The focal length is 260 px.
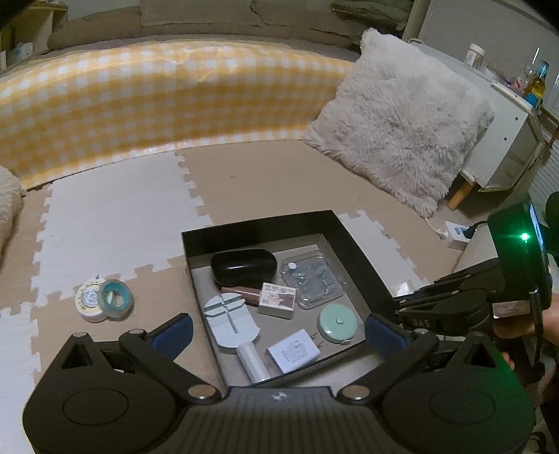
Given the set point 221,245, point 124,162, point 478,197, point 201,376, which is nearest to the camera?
point 201,376

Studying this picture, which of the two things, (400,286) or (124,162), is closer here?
(400,286)

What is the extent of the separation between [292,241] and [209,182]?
0.656 feet

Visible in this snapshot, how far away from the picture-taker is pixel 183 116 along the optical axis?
1.449 ft

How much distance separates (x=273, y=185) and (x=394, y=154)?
0.889 ft

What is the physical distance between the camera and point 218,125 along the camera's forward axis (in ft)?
1.664

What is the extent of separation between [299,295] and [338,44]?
196.8cm

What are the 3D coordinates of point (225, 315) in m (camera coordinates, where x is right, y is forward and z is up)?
(-0.058, 0.276, -0.066)

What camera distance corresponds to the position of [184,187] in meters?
0.427

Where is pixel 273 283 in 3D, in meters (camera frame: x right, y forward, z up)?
(-0.006, 0.333, -0.037)

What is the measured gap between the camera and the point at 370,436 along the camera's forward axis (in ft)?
0.143

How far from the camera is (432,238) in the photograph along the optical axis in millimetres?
486

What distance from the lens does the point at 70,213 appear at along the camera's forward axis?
33.7 cm

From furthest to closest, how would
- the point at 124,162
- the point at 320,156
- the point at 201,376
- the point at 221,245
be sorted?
the point at 320,156, the point at 124,162, the point at 221,245, the point at 201,376

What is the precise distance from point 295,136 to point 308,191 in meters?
0.227

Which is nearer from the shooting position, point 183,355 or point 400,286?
point 183,355

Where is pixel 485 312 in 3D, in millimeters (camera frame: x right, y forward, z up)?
(172, 162, -48)

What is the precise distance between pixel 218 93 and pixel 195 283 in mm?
366

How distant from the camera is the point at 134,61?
0.298m

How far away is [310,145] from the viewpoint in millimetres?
616

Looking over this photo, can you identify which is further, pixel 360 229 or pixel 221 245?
pixel 360 229

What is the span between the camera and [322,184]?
0.514 m

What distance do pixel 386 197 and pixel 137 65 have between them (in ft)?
1.861
